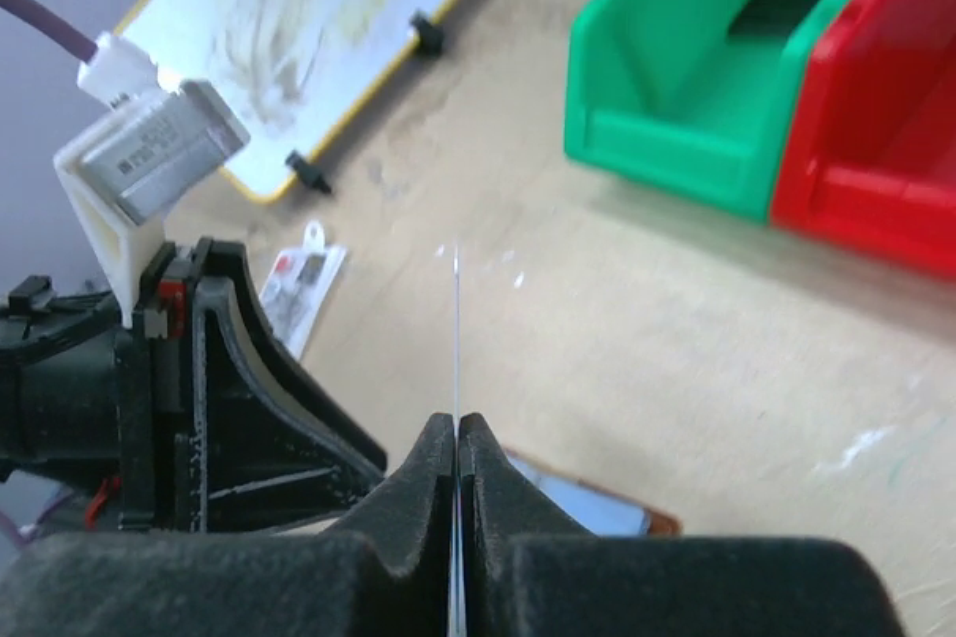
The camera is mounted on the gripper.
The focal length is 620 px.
[INFO] the green bin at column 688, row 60 offset left or right of the gripper: Right: 12.7 cm
[INFO] tool tip to the green bin along axis: 26.1 cm
